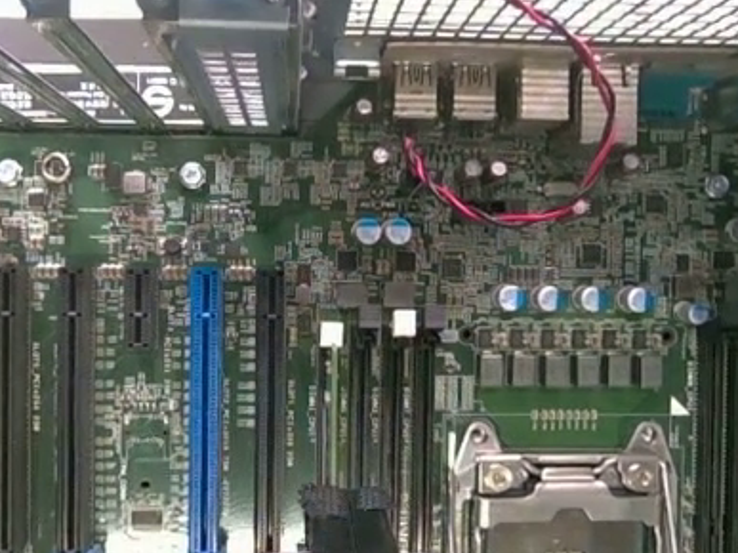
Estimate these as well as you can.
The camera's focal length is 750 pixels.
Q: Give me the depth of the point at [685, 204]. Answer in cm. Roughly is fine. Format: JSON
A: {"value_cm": 26}
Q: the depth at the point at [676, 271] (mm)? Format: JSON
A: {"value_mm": 255}
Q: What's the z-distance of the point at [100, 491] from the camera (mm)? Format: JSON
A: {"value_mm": 236}
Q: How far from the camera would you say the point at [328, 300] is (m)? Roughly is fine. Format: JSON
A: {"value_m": 0.24}
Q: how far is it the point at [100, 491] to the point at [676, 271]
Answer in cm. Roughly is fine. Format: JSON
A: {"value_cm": 20}
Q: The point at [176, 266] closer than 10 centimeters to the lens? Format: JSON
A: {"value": false}
